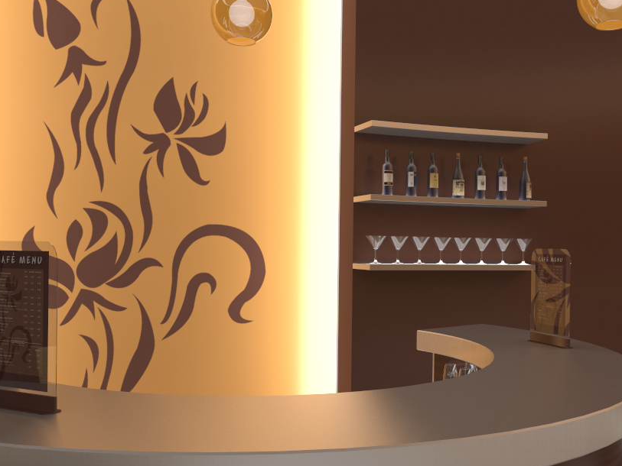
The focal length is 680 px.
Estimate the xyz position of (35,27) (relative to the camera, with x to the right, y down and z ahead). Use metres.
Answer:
(-1.64, -1.22, 4.13)

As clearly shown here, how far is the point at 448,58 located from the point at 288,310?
2.08m

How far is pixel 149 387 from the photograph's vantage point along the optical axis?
4427 mm

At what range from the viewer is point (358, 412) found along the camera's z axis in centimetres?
166

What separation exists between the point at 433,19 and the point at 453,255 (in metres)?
1.58

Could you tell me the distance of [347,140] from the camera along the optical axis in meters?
4.41

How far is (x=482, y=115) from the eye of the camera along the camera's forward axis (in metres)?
4.60

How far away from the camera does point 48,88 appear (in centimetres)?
416

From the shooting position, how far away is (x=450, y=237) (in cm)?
452

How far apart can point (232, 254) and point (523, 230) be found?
2.02 metres

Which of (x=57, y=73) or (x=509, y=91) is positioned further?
(x=509, y=91)

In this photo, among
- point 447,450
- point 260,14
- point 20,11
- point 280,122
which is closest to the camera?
point 447,450

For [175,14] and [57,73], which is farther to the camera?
[175,14]

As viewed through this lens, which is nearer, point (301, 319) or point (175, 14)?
point (175, 14)

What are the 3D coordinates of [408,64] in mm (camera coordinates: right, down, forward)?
(642, -1103, 4450)

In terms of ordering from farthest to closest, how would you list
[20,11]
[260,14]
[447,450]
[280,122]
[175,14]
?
[280,122]
[175,14]
[20,11]
[260,14]
[447,450]

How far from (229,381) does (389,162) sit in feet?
6.13

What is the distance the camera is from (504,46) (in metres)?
4.65

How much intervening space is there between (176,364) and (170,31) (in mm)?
2200

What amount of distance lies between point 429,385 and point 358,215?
238 cm

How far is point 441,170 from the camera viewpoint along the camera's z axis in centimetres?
451

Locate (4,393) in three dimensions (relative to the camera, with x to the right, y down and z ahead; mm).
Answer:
(-766, 402, 1718)

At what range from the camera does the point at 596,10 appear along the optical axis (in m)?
2.90
